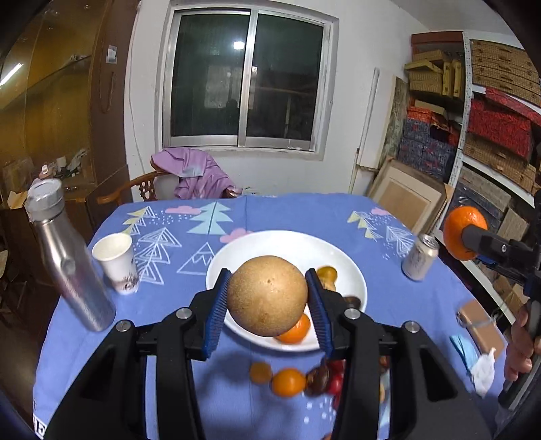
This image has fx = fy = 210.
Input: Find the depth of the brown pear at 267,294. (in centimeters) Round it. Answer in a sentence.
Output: From the viewpoint of this photo, the brown pear at 267,294 is 10 centimeters away.
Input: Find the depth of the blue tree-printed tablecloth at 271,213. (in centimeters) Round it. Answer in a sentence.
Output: From the viewpoint of this photo, the blue tree-printed tablecloth at 271,213 is 55 centimeters away.
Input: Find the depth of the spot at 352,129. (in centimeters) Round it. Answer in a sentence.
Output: From the viewpoint of this photo, the spot at 352,129 is 134 centimeters away.
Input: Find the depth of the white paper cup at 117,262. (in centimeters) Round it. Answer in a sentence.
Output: From the viewpoint of this photo, the white paper cup at 117,262 is 24 centimeters away.
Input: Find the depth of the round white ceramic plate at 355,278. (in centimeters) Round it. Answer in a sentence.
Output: From the viewpoint of this photo, the round white ceramic plate at 355,278 is 33 centimeters away.
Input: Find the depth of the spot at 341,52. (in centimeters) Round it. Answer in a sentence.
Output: From the viewpoint of this photo, the spot at 341,52 is 102 centimeters away.
